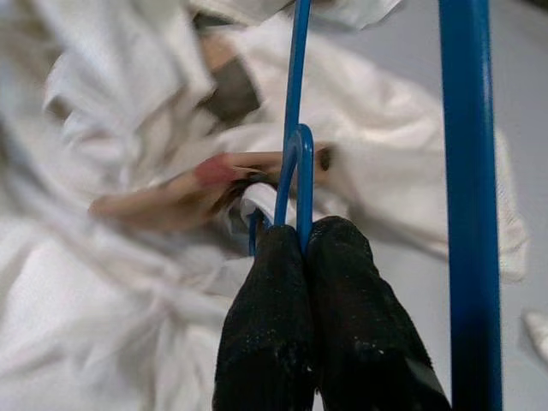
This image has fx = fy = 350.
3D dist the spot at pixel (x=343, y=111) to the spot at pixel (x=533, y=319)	20.2 cm.
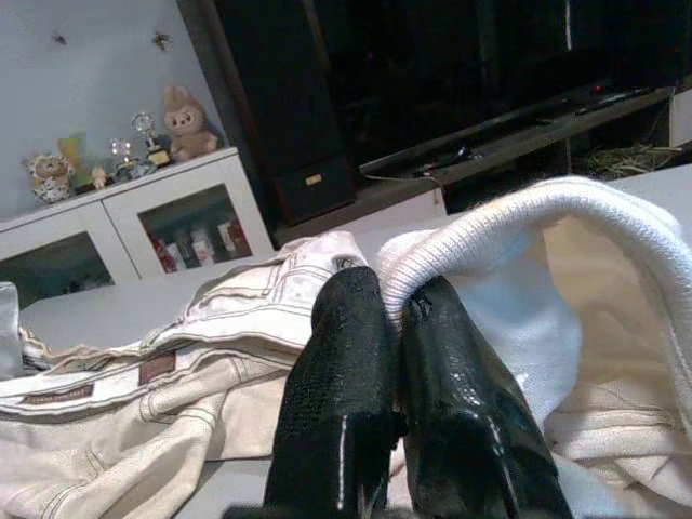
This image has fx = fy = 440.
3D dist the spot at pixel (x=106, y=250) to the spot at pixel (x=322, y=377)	119.8 cm.
